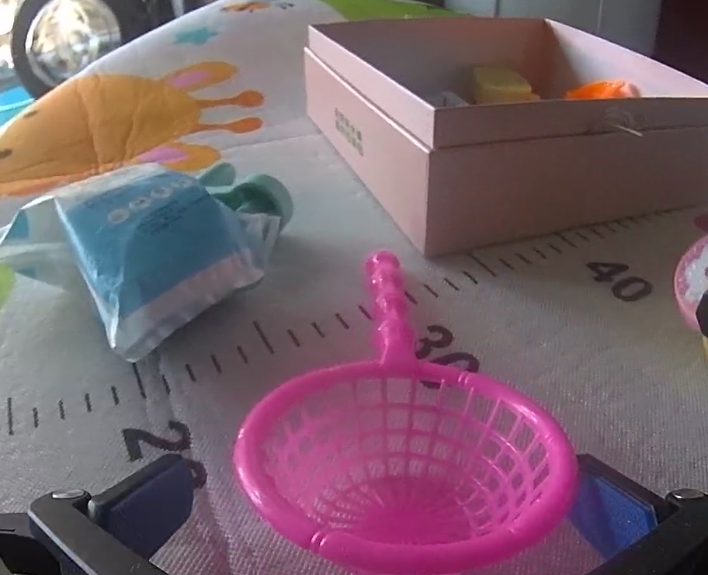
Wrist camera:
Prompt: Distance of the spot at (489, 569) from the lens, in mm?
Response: Roughly 136 mm.

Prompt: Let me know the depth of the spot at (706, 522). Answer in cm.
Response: Roughly 7.5 cm.

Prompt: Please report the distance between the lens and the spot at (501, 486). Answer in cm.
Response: Roughly 13.3 cm.

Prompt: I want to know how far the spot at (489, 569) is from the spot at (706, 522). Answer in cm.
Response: Roughly 7.5 cm.

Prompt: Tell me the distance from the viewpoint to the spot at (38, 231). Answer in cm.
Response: Roughly 21.5 cm.

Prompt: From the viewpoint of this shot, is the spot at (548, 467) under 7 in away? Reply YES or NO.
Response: YES.

